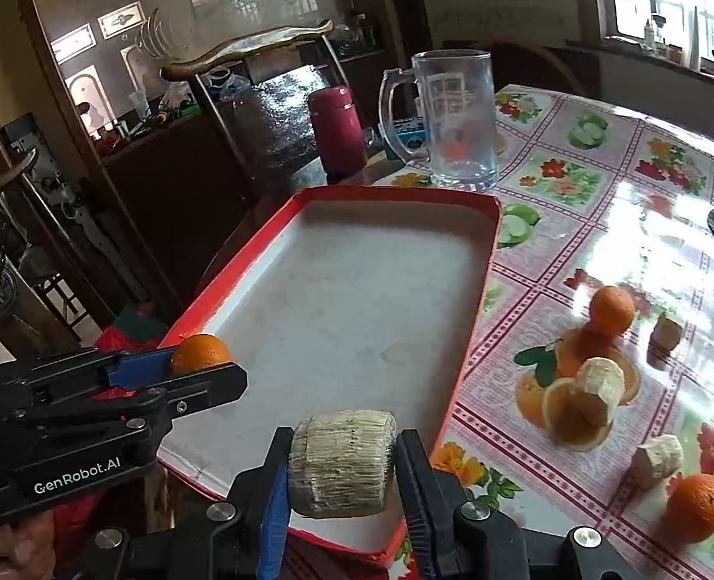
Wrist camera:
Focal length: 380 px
Tell me which of pixel (560, 45) and pixel (45, 500) sits nearer to the lens. Reply in plain English.

Pixel (45, 500) is closer to the camera.

How far is pixel (268, 177) from where the picture was taken? Reply in plain English.

Looks like 77.6 centimetres.

Pixel (572, 285) and pixel (575, 381): which is further from the camera? Reply in plain English.

Farther: pixel (572, 285)

Distance of pixel (114, 280) from camera < 200 centimetres?

Yes.

